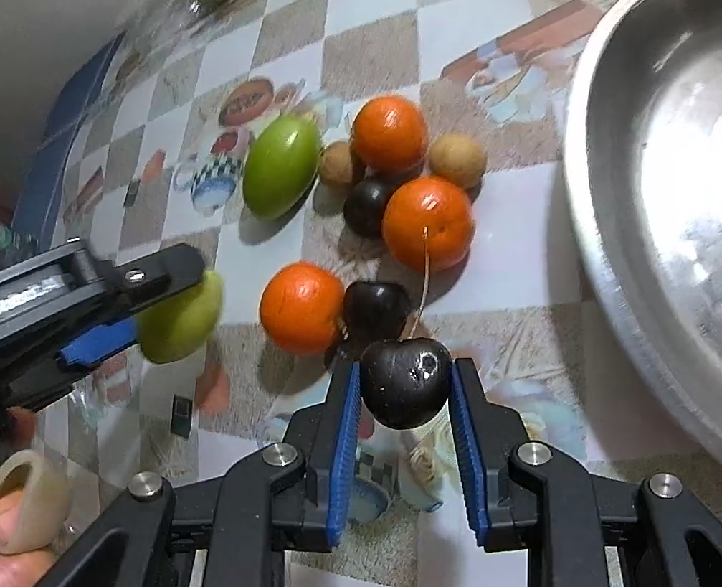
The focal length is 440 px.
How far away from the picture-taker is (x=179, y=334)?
18.0cm

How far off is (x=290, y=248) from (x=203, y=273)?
60 millimetres

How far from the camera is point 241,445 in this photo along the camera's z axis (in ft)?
0.706

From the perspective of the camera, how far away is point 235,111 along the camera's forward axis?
11.18 inches

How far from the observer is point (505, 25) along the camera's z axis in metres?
0.192

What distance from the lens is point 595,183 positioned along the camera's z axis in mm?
131

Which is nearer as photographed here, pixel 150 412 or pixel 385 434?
pixel 385 434

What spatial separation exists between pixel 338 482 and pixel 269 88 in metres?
0.268

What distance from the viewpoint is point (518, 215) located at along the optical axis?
0.172 m

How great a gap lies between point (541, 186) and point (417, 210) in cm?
5.7

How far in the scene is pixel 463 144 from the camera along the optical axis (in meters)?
0.167

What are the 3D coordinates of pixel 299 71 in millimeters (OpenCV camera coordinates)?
(-43, -144, 260)

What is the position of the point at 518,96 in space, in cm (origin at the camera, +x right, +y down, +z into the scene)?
(7.3, -9.2, 18.2)

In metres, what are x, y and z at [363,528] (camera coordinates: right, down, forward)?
(-0.001, 0.104, 0.175)

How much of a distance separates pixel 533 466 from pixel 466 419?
0.022 m

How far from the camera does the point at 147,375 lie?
0.880 feet

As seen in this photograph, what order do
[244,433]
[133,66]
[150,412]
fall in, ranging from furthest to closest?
[133,66]
[150,412]
[244,433]

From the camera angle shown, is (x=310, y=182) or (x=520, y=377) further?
(x=310, y=182)

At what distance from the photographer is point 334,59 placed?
24.6cm

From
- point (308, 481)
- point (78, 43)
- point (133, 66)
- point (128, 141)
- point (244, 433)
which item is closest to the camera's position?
point (308, 481)

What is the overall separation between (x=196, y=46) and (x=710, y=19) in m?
0.400

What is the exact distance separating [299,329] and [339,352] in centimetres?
3.1

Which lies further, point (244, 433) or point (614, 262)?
point (244, 433)
